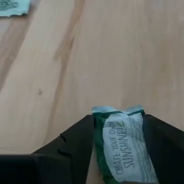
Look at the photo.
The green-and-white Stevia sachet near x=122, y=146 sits 0.017 m from the gripper's fingertips.
